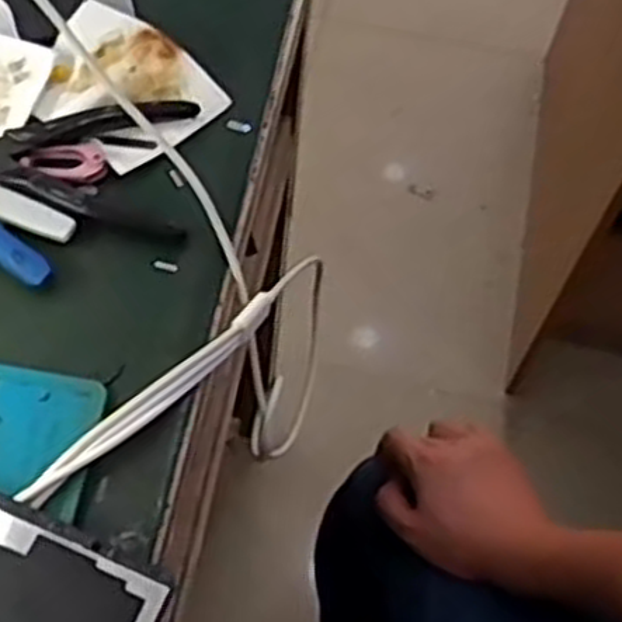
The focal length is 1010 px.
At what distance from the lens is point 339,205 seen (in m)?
1.53

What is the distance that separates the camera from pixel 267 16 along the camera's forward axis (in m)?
0.55

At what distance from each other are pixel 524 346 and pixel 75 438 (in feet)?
3.50

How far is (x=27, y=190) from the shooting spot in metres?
0.47

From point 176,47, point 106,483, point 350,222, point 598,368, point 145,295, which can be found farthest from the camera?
point 350,222

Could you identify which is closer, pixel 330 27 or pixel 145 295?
pixel 145 295

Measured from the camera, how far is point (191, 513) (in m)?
0.56

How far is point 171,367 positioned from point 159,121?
0.435 feet

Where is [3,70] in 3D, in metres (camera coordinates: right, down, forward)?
(-0.156, -0.122, 0.496)

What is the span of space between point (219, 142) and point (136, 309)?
10.1 centimetres

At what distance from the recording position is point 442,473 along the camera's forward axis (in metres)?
0.69

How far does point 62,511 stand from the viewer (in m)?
0.39

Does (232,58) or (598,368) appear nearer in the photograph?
(232,58)

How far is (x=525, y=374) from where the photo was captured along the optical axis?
1.39 m

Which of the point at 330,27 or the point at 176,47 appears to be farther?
the point at 330,27

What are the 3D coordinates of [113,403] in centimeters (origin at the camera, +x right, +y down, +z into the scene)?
(-8.4, 3.9, 42.4)

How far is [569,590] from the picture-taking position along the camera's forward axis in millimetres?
634

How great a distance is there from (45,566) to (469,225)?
3.638 ft

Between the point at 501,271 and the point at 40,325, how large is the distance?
3.440ft

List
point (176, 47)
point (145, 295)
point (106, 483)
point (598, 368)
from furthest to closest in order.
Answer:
point (598, 368) > point (176, 47) > point (145, 295) > point (106, 483)

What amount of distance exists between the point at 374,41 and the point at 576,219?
0.54 meters

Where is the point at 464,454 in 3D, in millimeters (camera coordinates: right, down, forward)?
(101, 95, 684)

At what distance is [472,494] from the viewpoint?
26.47 inches
